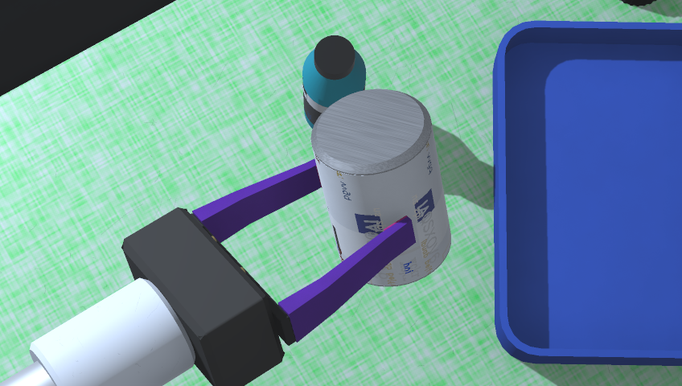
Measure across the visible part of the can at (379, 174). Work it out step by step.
Real size ≈ 12.6 cm
Edges: (363, 91), (402, 285)
Size in pixels = √((402 − 363)² + (285 − 91)²) = 198 px
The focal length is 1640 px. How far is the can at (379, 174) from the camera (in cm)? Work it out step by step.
Distance = focal length × real size / size in pixels = 1640 × 12.6 / 198 = 104.4 cm
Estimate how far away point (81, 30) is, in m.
2.128
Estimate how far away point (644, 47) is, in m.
1.334
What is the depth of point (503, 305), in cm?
124.3
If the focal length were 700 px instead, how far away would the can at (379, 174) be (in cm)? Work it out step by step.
Distance = focal length × real size / size in pixels = 700 × 12.6 / 198 = 44.5 cm
